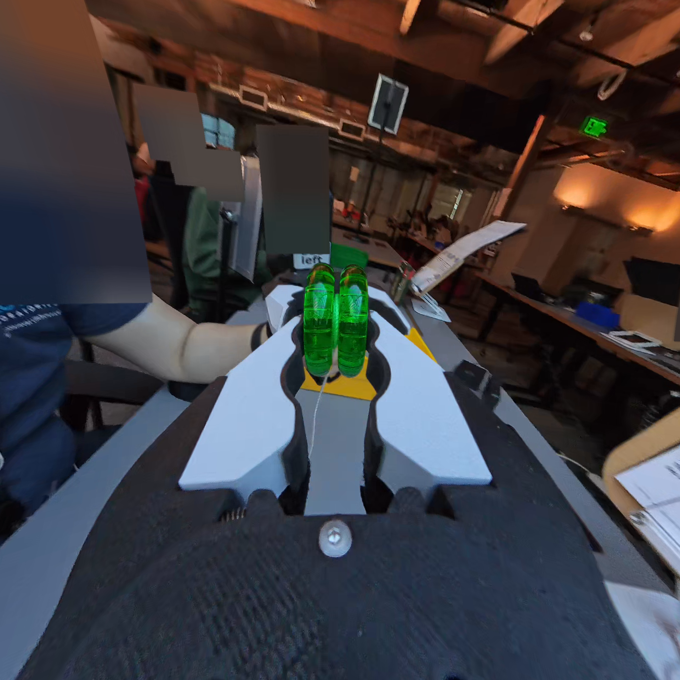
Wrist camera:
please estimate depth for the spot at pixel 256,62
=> Approximately 4.00 m.
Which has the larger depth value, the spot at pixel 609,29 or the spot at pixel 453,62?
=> The spot at pixel 453,62.
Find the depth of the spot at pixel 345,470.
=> Approximately 0.42 m.
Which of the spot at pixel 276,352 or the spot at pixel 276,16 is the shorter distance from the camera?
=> The spot at pixel 276,352.
